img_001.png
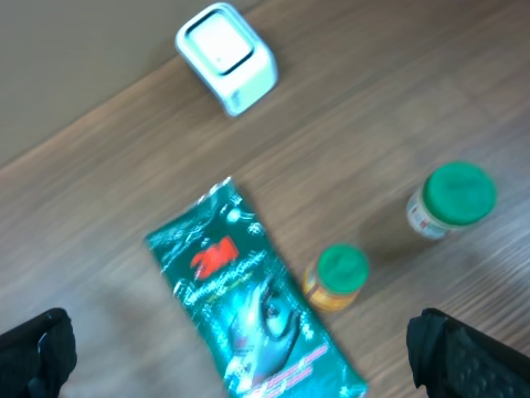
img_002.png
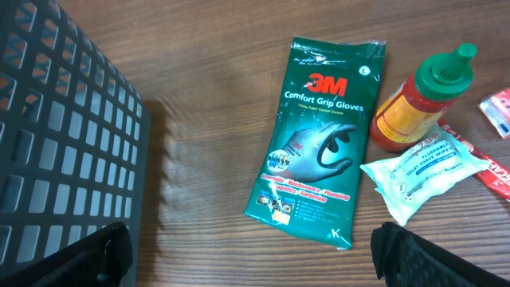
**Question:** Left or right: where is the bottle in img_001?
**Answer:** right

